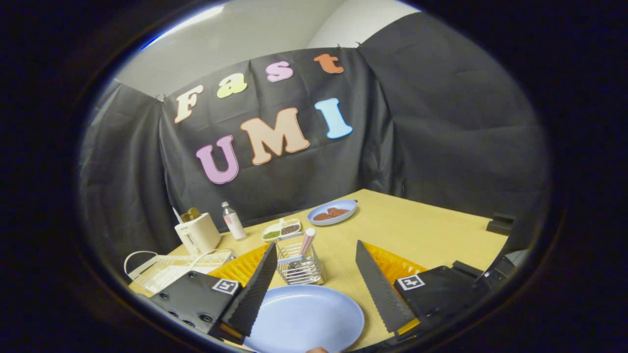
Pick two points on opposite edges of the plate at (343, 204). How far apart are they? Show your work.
Real size ≈ 20.1 cm
Edge pixels: (309, 220), (356, 204)
Size in the image = sqrt((356 - 309)^2 + (220 - 204)^2) = 50 px
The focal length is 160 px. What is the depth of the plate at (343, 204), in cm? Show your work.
Distance from the camera = focal length * real size / size in the image = 160 * 20.1 / 50 = 64.3 cm
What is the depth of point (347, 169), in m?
0.954
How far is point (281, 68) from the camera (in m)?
0.868
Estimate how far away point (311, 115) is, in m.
0.948
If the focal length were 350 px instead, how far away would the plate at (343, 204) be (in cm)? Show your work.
Distance from the camera = focal length * real size / size in the image = 350 * 20.1 / 50 = 140.7 cm
